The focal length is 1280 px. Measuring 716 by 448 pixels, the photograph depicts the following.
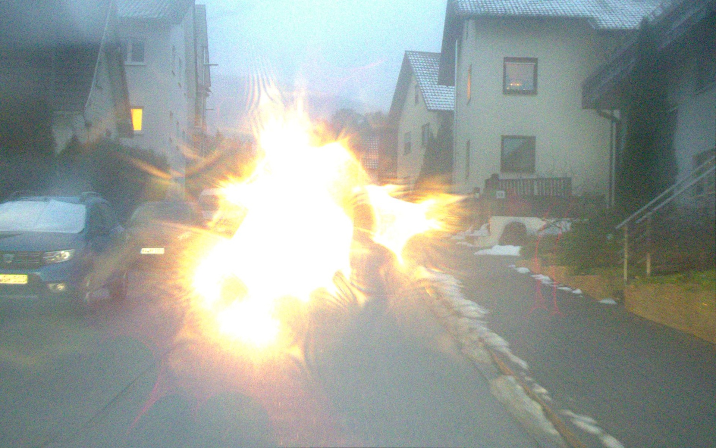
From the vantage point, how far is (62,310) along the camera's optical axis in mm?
16003

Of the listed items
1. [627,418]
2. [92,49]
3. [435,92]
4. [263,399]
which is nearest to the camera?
[627,418]

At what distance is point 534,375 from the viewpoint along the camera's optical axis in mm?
10670

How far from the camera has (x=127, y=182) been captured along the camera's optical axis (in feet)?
130

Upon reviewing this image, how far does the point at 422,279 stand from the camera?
2390 cm

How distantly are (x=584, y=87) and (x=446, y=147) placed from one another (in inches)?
957

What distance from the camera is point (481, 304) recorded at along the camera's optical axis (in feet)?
56.9

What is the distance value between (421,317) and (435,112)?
61407 millimetres

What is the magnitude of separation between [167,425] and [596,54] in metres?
38.6

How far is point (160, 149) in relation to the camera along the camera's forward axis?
145 ft

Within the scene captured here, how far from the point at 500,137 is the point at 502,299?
27.0 metres

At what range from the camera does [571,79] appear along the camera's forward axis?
4532cm

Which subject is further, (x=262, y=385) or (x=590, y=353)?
(x=590, y=353)

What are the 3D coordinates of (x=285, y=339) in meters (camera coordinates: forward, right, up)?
(13.92, -0.76, -1.29)

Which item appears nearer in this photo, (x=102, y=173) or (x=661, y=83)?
(x=661, y=83)

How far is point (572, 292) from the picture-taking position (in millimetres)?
20157

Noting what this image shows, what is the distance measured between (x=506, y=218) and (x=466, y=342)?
75.0 ft

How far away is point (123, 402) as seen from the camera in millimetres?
9738

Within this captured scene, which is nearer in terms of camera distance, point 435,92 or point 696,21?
point 696,21

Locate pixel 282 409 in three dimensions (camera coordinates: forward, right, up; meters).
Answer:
(9.35, -0.53, -1.38)

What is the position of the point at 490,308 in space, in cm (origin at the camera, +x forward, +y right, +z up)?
(1693, 178, -117)

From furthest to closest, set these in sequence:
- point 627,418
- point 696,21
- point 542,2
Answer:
point 542,2
point 696,21
point 627,418

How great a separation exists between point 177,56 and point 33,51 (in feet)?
39.6
